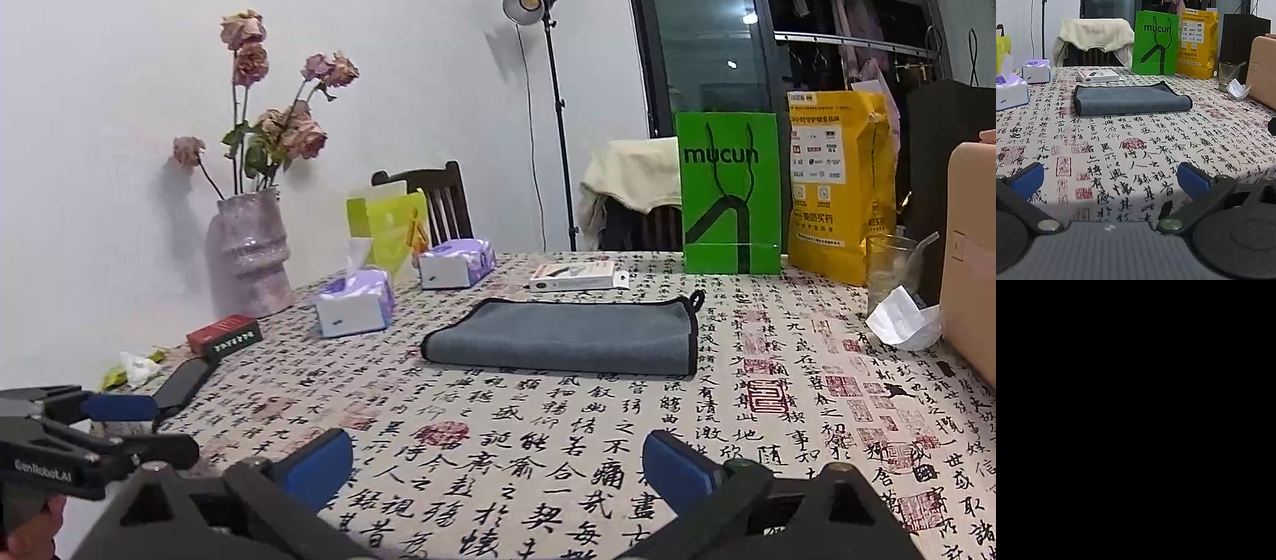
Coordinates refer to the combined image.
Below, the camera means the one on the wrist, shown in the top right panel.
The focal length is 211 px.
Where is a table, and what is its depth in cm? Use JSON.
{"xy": [1140, 147], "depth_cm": 36.0}
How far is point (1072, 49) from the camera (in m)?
1.56
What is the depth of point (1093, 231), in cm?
5.6
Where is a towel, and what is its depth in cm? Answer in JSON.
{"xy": [1130, 101], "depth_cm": 48.4}
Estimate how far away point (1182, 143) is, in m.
0.37
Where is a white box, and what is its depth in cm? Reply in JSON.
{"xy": [1098, 76], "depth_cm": 71.5}
